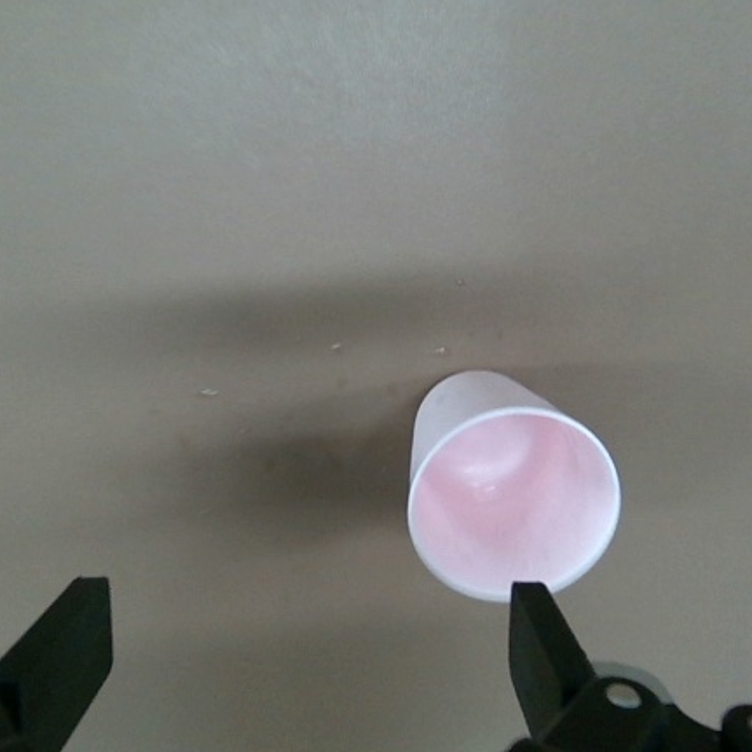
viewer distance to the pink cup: 307 mm
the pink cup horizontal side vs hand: right
